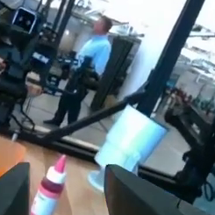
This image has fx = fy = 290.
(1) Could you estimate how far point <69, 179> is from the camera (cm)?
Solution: approximately 62.6 cm
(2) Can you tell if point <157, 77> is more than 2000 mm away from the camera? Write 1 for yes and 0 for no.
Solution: 0
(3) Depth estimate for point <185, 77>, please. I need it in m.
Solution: approximately 3.893 m
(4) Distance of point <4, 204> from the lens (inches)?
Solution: approximately 2.6 in
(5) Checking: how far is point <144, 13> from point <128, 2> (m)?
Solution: approximately 0.327 m
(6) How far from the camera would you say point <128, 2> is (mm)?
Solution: approximately 5119 mm
